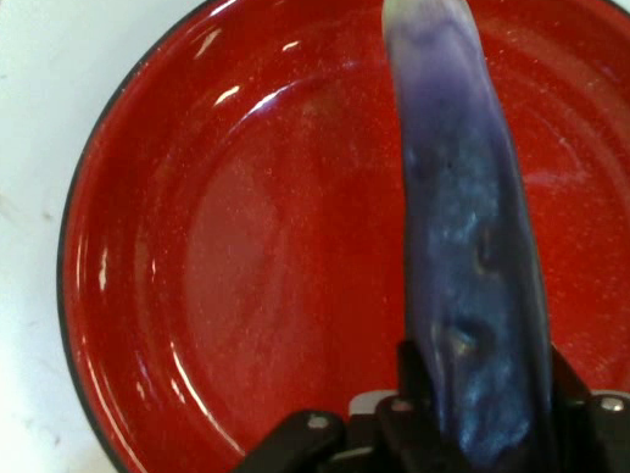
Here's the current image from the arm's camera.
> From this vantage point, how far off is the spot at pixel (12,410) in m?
0.279
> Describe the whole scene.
A long purple eggplant with a pale tip is held over a shiny red plate with a dark rim. The plate sits on a white surface with a few faint marks. Parts of a black gripper are visible along the bottom edge.
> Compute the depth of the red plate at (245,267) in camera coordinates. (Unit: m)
0.285
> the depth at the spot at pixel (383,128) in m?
0.297
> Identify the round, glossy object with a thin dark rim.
It is a red plate or shallow dish.
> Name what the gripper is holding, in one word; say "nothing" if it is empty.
Eggplant
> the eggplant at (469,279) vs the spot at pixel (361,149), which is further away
spot at pixel (361,149)
